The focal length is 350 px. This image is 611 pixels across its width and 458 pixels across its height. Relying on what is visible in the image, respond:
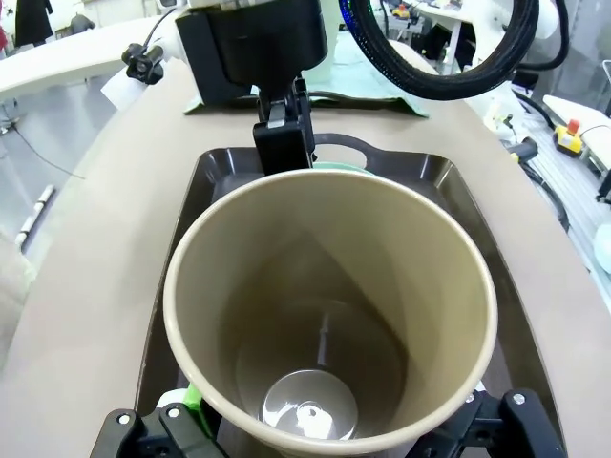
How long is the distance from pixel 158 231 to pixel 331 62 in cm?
40.6

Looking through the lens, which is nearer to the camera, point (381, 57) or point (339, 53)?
point (381, 57)

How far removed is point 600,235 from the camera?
0.491 meters

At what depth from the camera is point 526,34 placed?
0.167m

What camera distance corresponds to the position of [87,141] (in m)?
1.995

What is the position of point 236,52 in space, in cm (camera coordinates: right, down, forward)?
(-4.0, -10.6, 17.9)

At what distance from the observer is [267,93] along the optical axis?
19.7 centimetres

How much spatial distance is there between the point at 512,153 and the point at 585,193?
0.835 ft

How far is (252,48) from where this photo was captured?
0.576ft

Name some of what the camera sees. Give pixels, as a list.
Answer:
- cup [329, 316]

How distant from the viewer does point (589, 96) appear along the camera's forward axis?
2.698 meters

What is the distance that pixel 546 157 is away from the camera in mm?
751

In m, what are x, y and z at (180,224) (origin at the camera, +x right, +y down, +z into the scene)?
(-0.107, -0.010, 0.288)

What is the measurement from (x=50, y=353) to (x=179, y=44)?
25.7 centimetres

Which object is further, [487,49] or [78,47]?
[78,47]

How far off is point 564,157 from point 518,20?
84.9 cm

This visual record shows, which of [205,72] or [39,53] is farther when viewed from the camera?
[39,53]

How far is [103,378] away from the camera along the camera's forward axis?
0.698 ft
